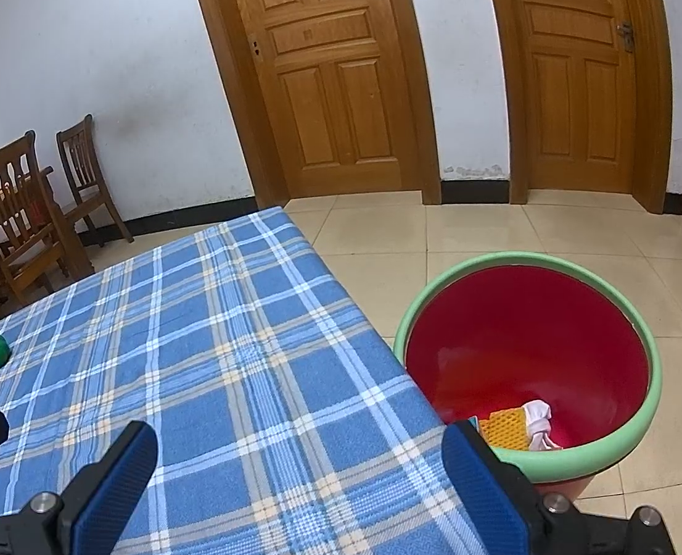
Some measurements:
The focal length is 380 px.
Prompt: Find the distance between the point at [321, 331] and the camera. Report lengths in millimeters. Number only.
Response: 300

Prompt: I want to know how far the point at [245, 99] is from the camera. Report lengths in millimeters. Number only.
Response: 1754

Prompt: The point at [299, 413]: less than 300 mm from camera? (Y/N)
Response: Y

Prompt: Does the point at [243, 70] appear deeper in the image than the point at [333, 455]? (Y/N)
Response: Y

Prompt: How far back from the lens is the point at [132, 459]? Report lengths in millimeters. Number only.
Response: 82

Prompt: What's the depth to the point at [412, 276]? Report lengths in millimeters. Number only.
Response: 1356

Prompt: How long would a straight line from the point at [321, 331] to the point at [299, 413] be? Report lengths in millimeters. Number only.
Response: 82

